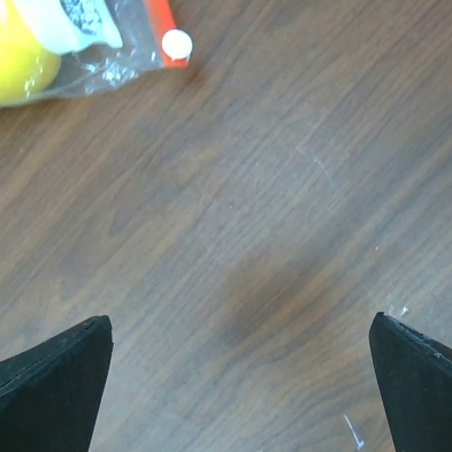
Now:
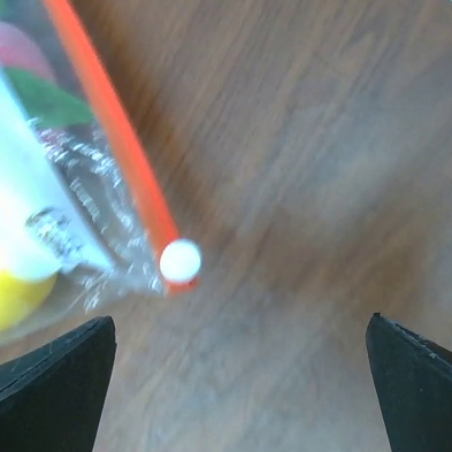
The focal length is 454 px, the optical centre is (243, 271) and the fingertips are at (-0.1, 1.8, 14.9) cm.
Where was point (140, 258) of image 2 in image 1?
[142, 44]
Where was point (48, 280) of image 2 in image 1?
[60, 57]
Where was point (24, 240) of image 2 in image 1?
[53, 2]
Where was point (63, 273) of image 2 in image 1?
[73, 55]
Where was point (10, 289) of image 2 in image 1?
[30, 51]
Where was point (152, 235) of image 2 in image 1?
[156, 26]
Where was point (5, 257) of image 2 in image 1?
[31, 16]
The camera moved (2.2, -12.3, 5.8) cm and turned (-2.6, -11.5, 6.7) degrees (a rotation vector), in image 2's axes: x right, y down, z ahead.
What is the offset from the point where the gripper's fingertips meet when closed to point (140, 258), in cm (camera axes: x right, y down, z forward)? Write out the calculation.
Match in image 1: (142, 44)
Lens distortion: small
Corrected for the turn = (142, 44) rotated by (2.6, 11.5, -6.7) degrees = (207, 33)
Shift in y = 33 − 258 = -225 px
Pixels from centre = 33 − 271 = -238 px
Depth = (focal length × move down − pixels from centre × move ahead) / shift = (454 × (-12.3) − (-238) × 5.8) / (-225) = (-5584.2 − (-1380.4)) / (-225) = -4203.8 / (-225) = 18.7 cm
Right of the camera = (x − centre x) × depth / focal length = (140 − 243) × 18.7 / 454 = -4.2 cm
Down from the camera = (y − centre y) × depth / focal length = (258 − 271) × 18.7 / 454 = -0.5 cm
Offset = (right, down, depth) − fingertips = (-4.2, -0.5, 18.7) − (-0.1, 1.8, 14.9) = (-4.1, -2.3, 3.8) cm
Would the fingertips close on that exact spot? no
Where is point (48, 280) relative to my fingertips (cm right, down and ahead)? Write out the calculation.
Match in image 1: (60, 57)
Lens distortion: small
Corrected for the turn = (60, 57) rotated by (2.6, 11.5, -6.7) degrees = (133, 63)
Shift in y = 63 − 280 = -217 px
Pixels from centre = 63 − 271 = -208 px
Depth = (focal length × move down − pixels from centre × move ahead) / shift = (454 × (-12.3) − (-208) × 5.8) / (-217) = (-5584.2 − (-1206.4)) / (-217) = -4377.8 / (-217) = 20.2 cm
Right of the camera = (x − centre x) × depth / focal length = (48 − 243) × 20.2 / 454 = -8.7 cm
Down from the camera = (y − centre y) × depth / focal length = (280 − 271) × 20.2 / 454 = 0.4 cm
Offset = (right, down, depth) − fingertips = (-8.7, 0.4, 20.2) − (-0.1, 1.8, 14.9) = (-8.6, -1.4, 5.3) cm
Would the fingertips close on that exact spot? no
